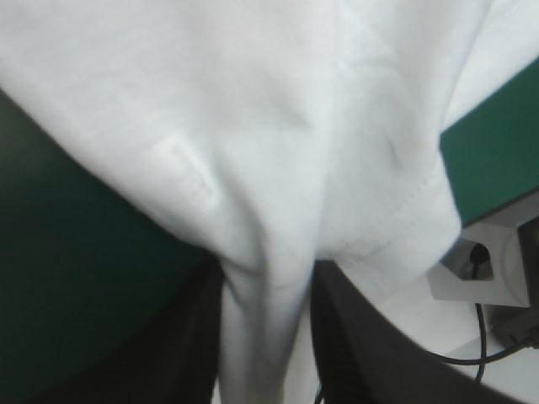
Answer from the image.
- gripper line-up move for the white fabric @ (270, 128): Left 0cm / up 5cm.
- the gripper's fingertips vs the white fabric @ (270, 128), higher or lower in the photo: Lower.
